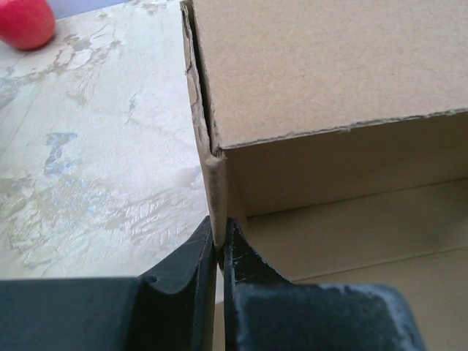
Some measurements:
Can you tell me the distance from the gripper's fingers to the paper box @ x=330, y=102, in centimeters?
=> 8.3
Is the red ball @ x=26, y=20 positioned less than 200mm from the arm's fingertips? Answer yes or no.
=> no
